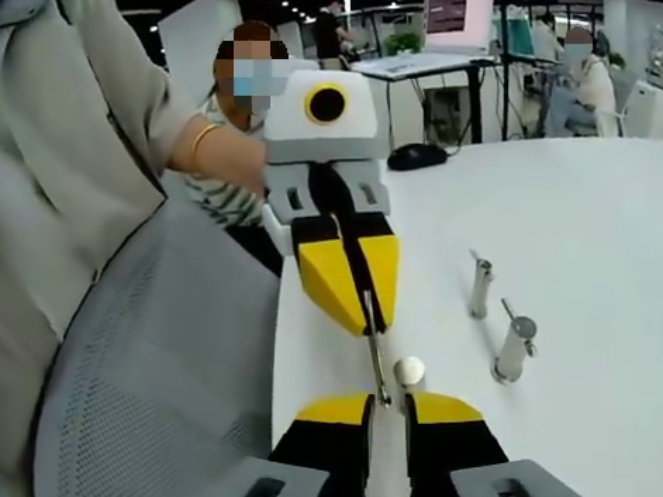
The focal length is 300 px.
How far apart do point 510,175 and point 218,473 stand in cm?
57.0

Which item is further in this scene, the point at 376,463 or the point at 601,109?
the point at 601,109

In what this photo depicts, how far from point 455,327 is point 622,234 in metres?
0.29

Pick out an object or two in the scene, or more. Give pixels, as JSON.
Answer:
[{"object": "bare metal pin", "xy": [377, 355]}]

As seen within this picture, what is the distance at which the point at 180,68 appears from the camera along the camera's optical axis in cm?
319.7

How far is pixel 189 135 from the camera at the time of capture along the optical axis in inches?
13.89

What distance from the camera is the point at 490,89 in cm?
164.8

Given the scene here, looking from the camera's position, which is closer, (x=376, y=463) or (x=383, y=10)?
(x=376, y=463)

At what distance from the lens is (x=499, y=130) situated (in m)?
1.79

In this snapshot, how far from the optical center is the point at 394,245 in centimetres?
14.5

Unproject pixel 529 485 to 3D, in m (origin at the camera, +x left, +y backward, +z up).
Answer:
(-0.040, -0.037, -0.051)

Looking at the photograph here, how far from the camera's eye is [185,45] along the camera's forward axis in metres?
3.07

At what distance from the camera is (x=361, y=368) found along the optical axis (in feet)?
0.80

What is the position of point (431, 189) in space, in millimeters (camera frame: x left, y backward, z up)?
(-153, -439, 94)

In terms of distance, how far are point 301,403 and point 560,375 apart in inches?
8.72

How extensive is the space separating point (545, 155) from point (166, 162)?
0.66m

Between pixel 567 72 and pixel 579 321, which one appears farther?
pixel 567 72

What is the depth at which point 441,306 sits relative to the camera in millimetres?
269
